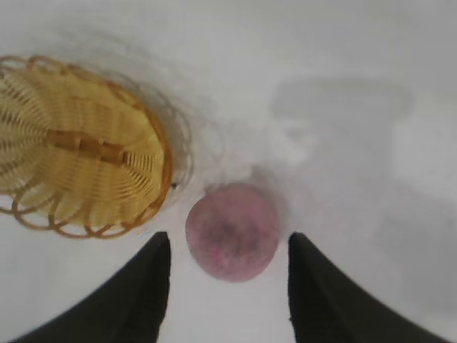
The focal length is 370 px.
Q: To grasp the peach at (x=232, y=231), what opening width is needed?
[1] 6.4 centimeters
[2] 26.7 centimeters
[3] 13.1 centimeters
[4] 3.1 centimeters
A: [1] 6.4 centimeters
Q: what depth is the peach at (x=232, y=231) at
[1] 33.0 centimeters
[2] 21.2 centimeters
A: [2] 21.2 centimeters
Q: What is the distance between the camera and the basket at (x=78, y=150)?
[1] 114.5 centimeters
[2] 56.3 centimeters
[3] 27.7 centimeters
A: [3] 27.7 centimeters
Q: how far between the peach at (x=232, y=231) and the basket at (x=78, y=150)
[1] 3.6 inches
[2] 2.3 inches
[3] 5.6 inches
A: [3] 5.6 inches
